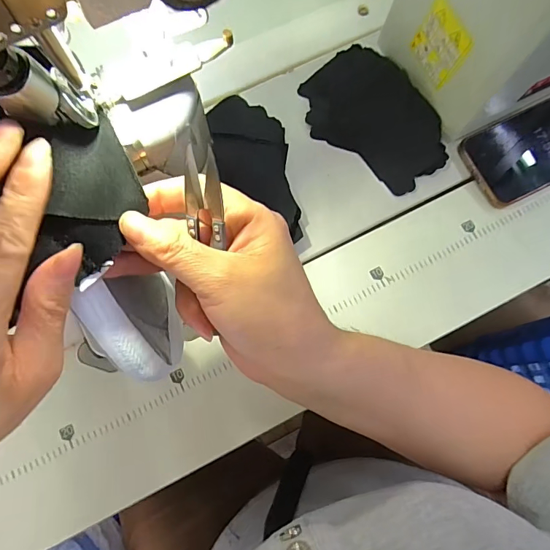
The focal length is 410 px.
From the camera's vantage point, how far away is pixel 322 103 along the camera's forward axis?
0.397 meters

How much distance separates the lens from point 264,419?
345mm

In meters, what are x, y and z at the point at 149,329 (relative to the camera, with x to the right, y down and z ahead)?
(-0.075, 0.033, 0.247)

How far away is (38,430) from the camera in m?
0.342

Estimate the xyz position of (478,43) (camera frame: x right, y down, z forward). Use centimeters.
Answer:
(15.1, -17.3, 30.5)

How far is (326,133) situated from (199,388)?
26.5cm

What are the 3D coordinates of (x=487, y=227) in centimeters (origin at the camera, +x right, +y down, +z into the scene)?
(20.1, -4.5, 38.7)

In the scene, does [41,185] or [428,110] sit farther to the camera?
[428,110]

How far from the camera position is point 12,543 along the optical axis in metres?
0.324

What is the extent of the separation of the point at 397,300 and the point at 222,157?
197 millimetres

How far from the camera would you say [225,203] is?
0.211 metres

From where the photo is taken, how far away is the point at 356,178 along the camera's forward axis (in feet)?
1.292

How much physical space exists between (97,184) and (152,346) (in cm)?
9.9

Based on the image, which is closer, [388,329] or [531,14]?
[531,14]

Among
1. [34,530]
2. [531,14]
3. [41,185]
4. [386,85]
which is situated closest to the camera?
[41,185]

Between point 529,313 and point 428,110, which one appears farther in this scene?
point 529,313

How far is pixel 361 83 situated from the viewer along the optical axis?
1.297 ft

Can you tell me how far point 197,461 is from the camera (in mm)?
336

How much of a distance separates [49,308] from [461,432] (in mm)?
240

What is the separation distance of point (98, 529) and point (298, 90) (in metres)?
0.549

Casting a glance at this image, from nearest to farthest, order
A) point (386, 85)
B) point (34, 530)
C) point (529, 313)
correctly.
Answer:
point (34, 530), point (386, 85), point (529, 313)

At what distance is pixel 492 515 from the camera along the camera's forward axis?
7.91 inches

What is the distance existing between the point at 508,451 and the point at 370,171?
0.257 m
